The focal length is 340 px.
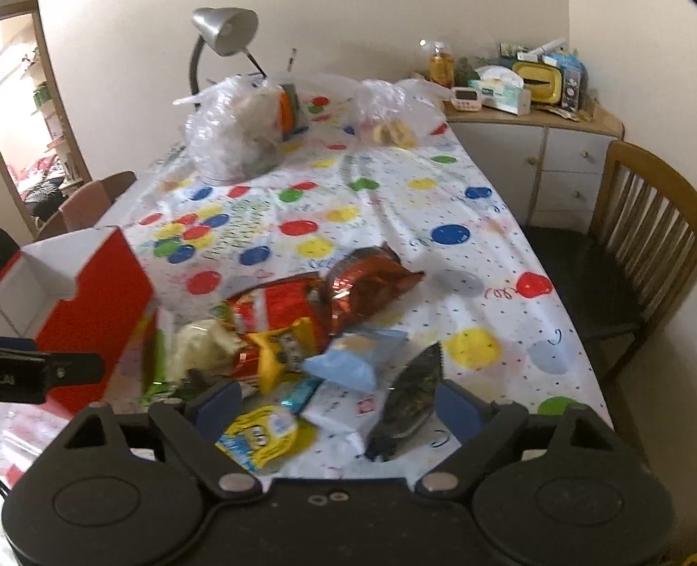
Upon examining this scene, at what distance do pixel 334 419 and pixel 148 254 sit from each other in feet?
1.360

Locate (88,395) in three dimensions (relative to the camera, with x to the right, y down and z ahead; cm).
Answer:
(-27.8, 11.6, 27.6)

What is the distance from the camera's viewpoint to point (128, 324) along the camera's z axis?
1.159ft

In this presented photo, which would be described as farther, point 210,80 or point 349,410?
point 210,80

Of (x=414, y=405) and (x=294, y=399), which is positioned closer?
(x=414, y=405)

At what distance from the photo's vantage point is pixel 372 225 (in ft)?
1.478

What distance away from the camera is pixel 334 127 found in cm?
77.5

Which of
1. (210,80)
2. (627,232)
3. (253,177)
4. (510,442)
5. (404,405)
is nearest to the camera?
(510,442)

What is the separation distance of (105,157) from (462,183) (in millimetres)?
1284

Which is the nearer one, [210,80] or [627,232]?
[627,232]

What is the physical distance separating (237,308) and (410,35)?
3.256 feet

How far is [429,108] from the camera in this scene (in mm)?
580

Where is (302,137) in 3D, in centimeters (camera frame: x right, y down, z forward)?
(-10.4, -34.1, 74.8)

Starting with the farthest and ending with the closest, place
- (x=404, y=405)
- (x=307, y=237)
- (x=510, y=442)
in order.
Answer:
(x=307, y=237)
(x=404, y=405)
(x=510, y=442)

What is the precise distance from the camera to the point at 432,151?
635 mm

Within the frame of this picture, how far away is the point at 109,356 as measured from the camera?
31.6 cm

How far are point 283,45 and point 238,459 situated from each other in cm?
108.4

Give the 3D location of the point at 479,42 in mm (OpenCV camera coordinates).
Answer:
(419, -776, 846)

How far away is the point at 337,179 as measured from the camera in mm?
566

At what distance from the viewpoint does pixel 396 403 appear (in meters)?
0.223

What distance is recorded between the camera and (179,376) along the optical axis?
0.265 metres

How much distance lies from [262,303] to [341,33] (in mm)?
941

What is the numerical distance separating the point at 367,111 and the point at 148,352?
1.913 ft
